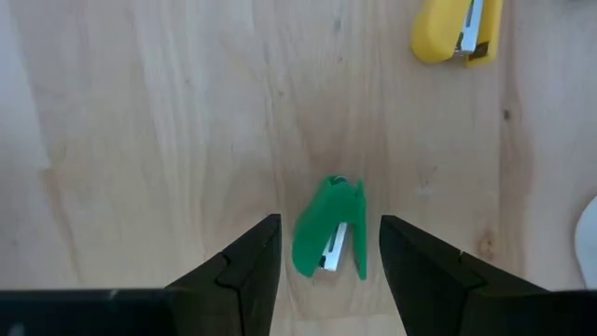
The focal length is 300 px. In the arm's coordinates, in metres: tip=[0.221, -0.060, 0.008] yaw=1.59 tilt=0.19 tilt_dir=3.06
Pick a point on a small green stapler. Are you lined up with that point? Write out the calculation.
Small green stapler: at (328, 240)
Spot straight below the gripper: (326, 218)
Offset right in the picture ≈ 0.002 m
Offset up in the picture ≈ -0.009 m
Picture right, in the arm's axes = (cos(yaw), sin(yaw)) = (cos(1.59), sin(1.59)) = (-0.019, 1.000)
Picture up, in the arm's axes = (-sin(yaw), cos(yaw)) = (-1.000, -0.019)
Move = offset right × picture right + offset up × picture up = 0.002 × (-0.019, 1.000) + (-0.009) × (-1.000, -0.019) = (0.009, 0.002) m
Goal = tip + move = (0.221, -0.060) + (0.009, 0.002) = (0.230, -0.058) m
Length of the move = √(0.009² + 0.002²) = 0.009 m
Lined up (within 0.02 m)? 0.009 < 0.02, so yes
